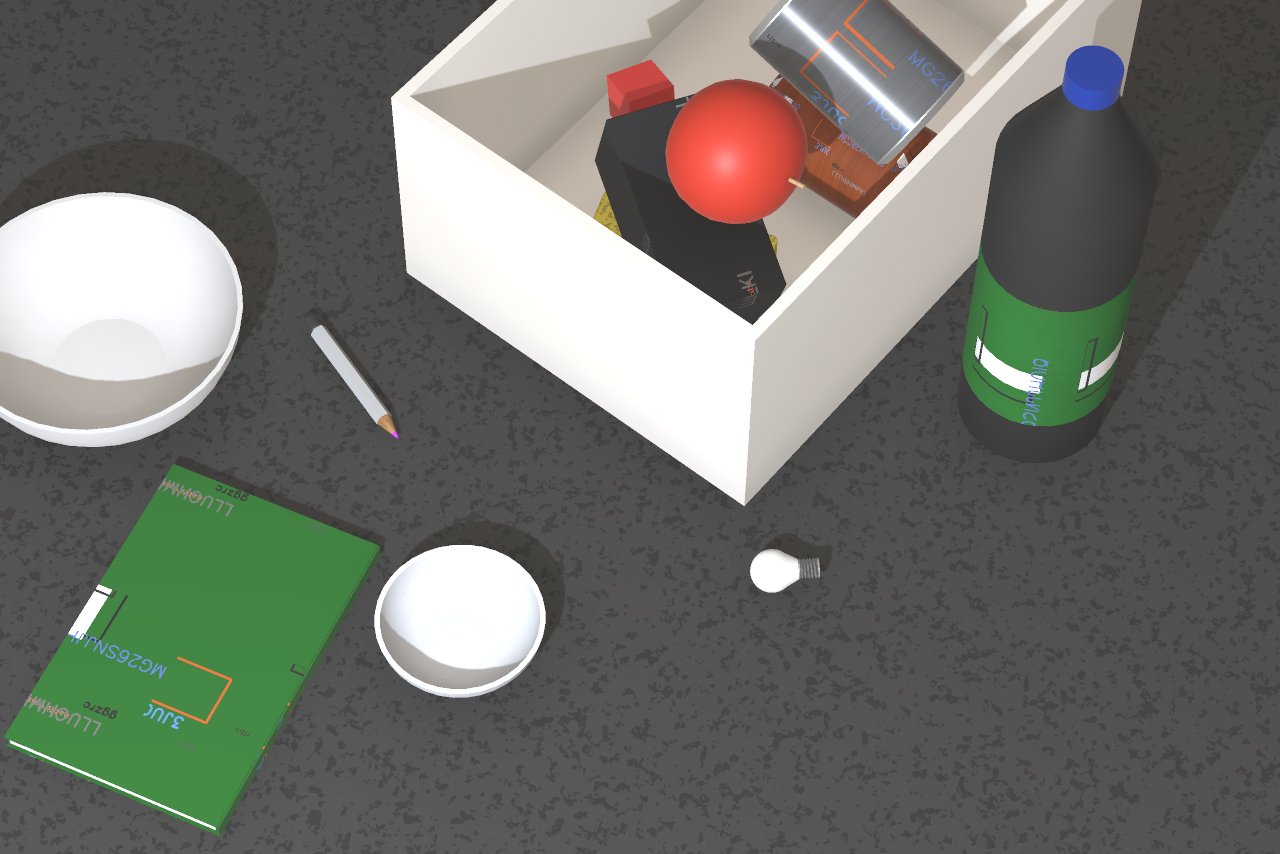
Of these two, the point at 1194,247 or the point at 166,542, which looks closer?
the point at 166,542

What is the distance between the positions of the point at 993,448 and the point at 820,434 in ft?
0.332

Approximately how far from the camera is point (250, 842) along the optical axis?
71.29 inches

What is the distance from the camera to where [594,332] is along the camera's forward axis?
1904 millimetres

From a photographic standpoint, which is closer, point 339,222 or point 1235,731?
point 1235,731

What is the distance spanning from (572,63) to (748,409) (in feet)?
0.965

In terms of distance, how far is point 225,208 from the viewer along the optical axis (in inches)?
80.36

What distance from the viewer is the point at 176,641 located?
186.5 cm

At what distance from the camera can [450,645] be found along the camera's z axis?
73.73 inches

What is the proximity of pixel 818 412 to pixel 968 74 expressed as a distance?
0.283 metres

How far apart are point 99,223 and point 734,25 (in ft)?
1.399

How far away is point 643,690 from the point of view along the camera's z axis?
6.111 feet

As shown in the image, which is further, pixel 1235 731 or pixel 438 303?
pixel 438 303

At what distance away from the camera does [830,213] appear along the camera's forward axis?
203.8 cm

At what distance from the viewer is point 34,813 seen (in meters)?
1.819

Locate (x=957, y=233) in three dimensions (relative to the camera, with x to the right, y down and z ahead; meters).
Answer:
(0.187, -0.114, 1.966)

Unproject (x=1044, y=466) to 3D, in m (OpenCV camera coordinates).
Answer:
(0.236, 0.023, 1.944)

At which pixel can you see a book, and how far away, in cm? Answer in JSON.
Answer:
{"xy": [194, 649], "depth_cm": 186.2}

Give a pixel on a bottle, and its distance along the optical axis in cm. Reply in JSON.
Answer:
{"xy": [1057, 265], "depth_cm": 178.0}
